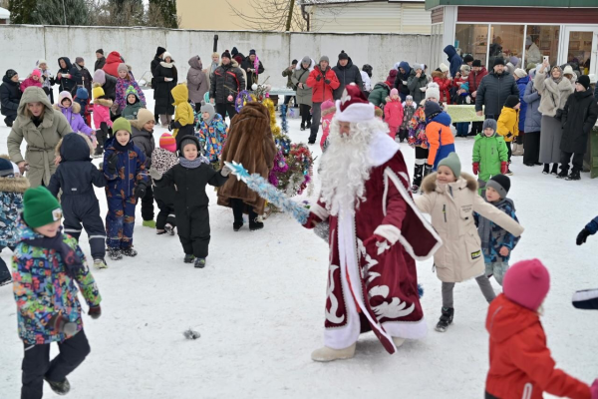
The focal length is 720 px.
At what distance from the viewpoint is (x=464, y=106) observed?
1638cm

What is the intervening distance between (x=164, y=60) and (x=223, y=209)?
26.0 ft

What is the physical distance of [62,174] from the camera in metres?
7.05

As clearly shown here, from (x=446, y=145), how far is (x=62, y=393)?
6.52 metres

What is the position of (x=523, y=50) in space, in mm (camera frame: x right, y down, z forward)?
(7144, -4736, 22969)

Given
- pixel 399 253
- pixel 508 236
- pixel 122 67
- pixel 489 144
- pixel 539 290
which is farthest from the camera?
pixel 122 67

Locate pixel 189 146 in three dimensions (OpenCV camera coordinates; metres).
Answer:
(-1.13, -0.55, 7.47)

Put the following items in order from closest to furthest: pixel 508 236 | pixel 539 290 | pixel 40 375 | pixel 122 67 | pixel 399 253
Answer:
pixel 539 290
pixel 40 375
pixel 399 253
pixel 508 236
pixel 122 67

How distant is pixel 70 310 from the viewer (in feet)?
14.5

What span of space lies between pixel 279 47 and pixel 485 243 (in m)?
21.3

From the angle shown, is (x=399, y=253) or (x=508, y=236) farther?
(x=508, y=236)

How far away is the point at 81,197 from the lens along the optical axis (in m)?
7.20

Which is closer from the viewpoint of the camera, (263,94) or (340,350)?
(340,350)

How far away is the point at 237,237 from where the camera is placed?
8.85 meters

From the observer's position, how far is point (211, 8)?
132 feet

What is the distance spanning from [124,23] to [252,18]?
8.74 meters

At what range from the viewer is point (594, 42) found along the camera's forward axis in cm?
2255

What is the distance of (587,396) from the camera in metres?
3.17

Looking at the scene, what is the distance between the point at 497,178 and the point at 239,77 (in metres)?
10.1

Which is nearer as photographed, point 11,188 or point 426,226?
point 426,226

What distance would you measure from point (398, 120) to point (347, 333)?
10134mm

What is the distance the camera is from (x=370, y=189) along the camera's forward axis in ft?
16.7

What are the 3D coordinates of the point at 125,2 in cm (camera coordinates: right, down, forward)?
(-1064, -1204, 4419)
